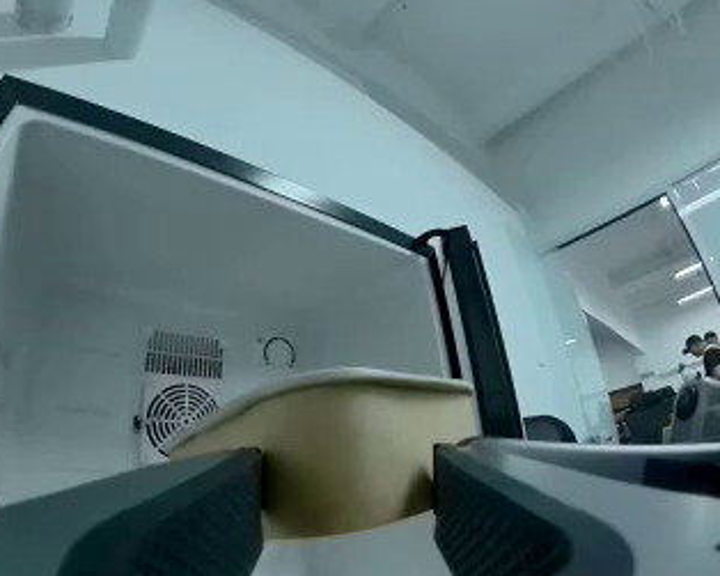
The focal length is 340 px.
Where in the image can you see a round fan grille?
(184,418)

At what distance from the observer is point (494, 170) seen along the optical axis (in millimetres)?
2820

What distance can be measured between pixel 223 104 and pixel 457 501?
0.975 metres

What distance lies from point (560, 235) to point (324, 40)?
206.1 cm

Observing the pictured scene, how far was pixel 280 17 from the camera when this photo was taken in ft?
4.661

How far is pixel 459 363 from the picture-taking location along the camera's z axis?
332 mm

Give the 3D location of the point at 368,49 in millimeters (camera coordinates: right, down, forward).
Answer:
(65, -1508, 1929)

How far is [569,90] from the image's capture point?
7.827ft

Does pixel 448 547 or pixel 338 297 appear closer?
pixel 448 547

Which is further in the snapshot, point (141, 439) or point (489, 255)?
point (489, 255)

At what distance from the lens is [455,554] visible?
3.15 inches

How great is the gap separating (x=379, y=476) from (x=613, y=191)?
2.807 m

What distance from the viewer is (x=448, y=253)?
370 mm

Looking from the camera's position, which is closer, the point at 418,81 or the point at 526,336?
the point at 526,336

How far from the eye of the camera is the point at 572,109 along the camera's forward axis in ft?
7.778

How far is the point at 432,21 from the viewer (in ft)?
6.084

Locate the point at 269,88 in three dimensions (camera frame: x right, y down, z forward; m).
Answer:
(-0.276, -0.621, 0.961)

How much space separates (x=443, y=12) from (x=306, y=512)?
99.48 inches
